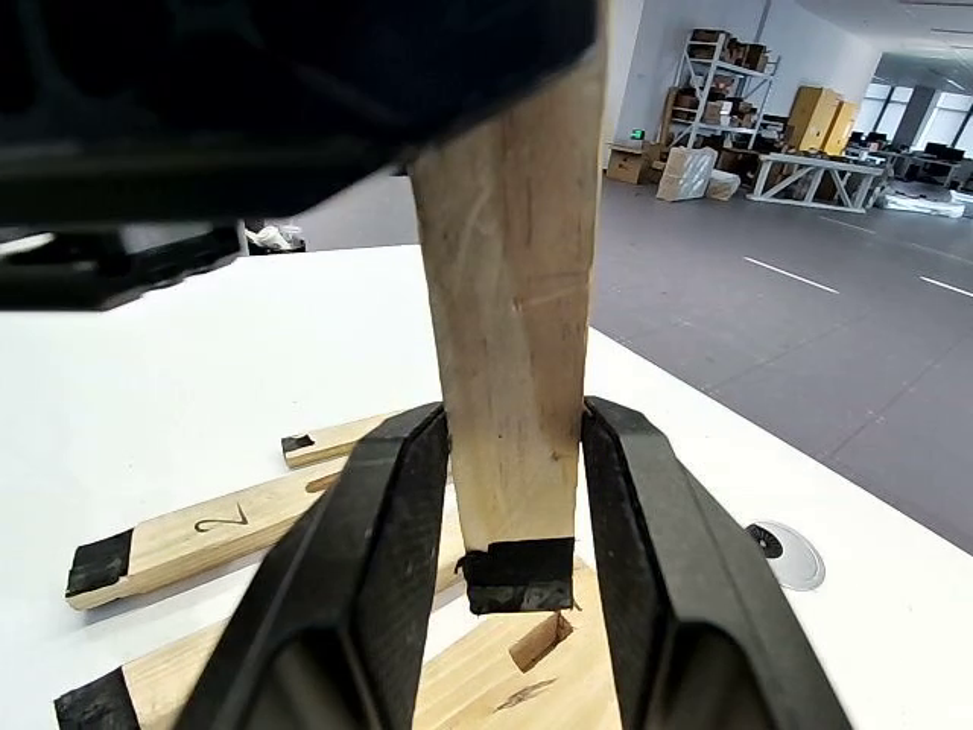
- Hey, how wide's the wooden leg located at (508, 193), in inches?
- 1.2 inches.
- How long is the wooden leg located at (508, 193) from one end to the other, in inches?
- 3.6 inches.
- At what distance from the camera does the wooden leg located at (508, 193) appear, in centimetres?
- 7.9 centimetres.
